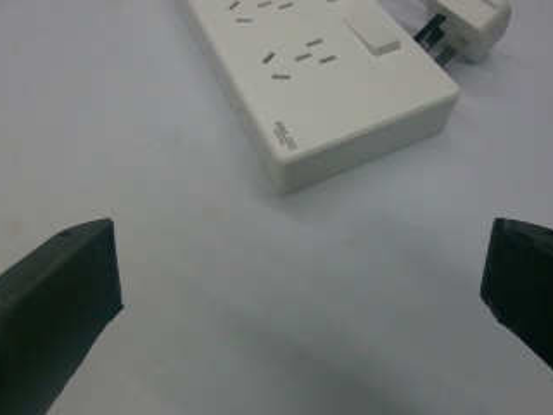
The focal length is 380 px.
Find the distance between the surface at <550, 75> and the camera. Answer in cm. About 19.6 cm
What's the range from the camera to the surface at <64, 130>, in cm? About 18.8 cm
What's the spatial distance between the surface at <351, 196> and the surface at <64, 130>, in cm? About 14.7 cm
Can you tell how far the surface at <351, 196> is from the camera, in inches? About 6.5 in
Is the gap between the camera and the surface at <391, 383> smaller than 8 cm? No
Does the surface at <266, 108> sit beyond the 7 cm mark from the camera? Yes
